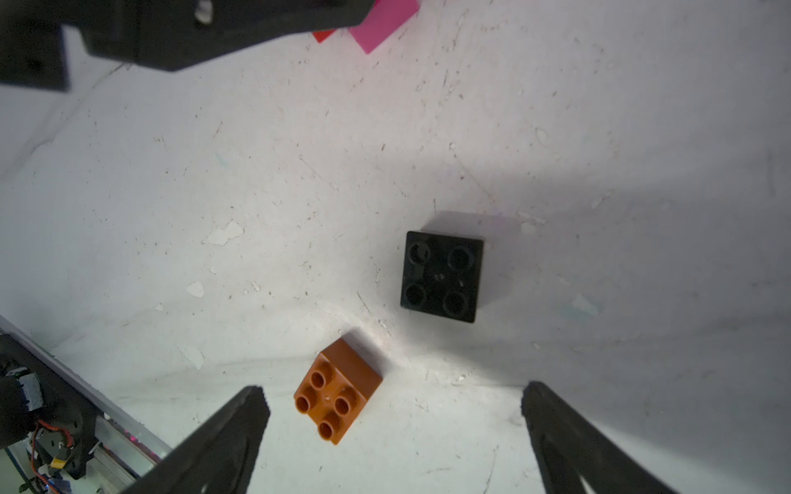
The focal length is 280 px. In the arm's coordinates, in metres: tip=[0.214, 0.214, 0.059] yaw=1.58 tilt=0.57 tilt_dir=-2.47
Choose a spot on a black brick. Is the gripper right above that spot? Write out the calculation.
Black brick: pixel (442, 276)
Going straight down, the gripper lands at: (426, 349)
Error right in the image ≈ 0.012 m
Error up in the image ≈ 0.037 m
Image right, in the arm's axes = (cos(yaw), sin(yaw)) = (cos(1.58), sin(1.58)) = (-0.009, 1.000)
Image up, in the arm's axes = (-sin(yaw), cos(yaw)) = (-1.000, -0.009)
Move = error right × image right + error up × image up = 0.012 × (-0.009, 1.000) + 0.037 × (-1.000, -0.009) = (-0.037, 0.012) m
Target = tip + move = (0.214, 0.214) + (-0.037, 0.012) = (0.177, 0.226) m
Length of the move = √((-0.037)² + 0.012²) = 0.039 m
Lined up (within 0.02 m)? 0.039 ≥ 0.02, so no
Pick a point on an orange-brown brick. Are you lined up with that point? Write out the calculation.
Orange-brown brick: pixel (337, 392)
Going straight down, the gripper lands at: (426, 349)
Error right in the image ≈ -0.038 m
Error up in the image ≈ -0.019 m
Image right, in the arm's axes = (cos(yaw), sin(yaw)) = (cos(1.58), sin(1.58)) = (-0.009, 1.000)
Image up, in the arm's axes = (-sin(yaw), cos(yaw)) = (-1.000, -0.009)
Move = error right × image right + error up × image up = -0.038 × (-0.009, 1.000) + (-0.019) × (-1.000, -0.009) = (0.019, -0.038) m
Target = tip + move = (0.214, 0.214) + (0.019, -0.038) = (0.233, 0.176) m
Length of the move = √(0.019² + (-0.038)²) = 0.042 m
Lined up (within 0.02 m)? 0.042 ≥ 0.02, so no
